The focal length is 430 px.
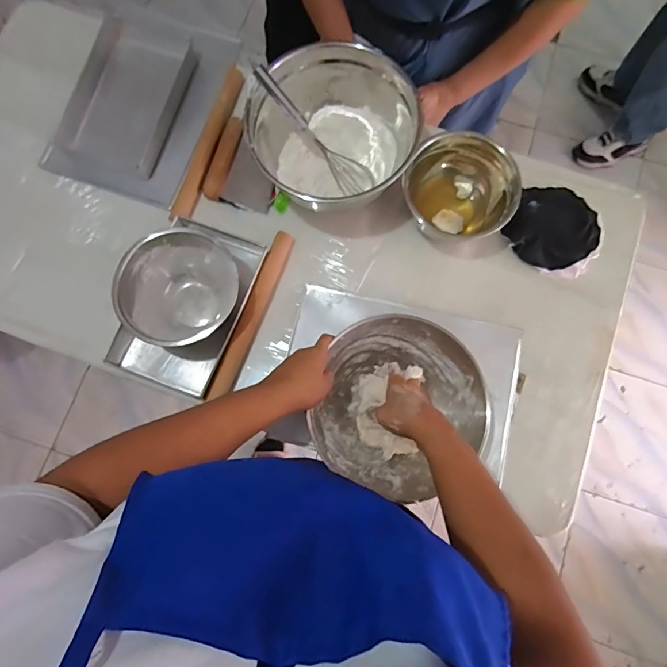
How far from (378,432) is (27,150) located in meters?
0.766

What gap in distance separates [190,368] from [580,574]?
4.386 feet

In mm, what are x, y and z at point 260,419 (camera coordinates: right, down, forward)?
(-81, 96, 478)

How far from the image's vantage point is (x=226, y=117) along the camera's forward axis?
2.489ft

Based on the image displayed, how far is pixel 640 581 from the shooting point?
4.169 ft

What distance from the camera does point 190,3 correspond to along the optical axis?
5.567 ft

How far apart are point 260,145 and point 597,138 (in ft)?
4.506

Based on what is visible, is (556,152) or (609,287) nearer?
(609,287)

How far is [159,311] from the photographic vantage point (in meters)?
0.679

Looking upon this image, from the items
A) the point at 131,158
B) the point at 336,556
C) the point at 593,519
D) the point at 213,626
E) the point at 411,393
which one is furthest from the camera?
the point at 593,519

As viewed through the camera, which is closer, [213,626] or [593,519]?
[213,626]

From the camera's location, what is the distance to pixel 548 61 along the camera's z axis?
5.313ft

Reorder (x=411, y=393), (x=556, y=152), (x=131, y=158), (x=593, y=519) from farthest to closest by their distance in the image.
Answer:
(x=556, y=152)
(x=593, y=519)
(x=131, y=158)
(x=411, y=393)

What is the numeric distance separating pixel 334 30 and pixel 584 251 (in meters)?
0.563

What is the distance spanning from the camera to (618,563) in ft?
4.235

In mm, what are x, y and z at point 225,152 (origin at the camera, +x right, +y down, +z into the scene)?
(-185, -311, 736)

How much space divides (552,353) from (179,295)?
0.609 m

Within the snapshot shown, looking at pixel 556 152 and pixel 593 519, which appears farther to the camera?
pixel 556 152

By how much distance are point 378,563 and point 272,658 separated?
0.244 ft

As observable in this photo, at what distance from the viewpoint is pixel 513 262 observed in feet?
2.330

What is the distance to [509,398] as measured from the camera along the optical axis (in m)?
0.657

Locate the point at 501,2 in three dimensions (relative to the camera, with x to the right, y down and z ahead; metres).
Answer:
(0.264, -0.520, 0.674)

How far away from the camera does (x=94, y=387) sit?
1.399 m
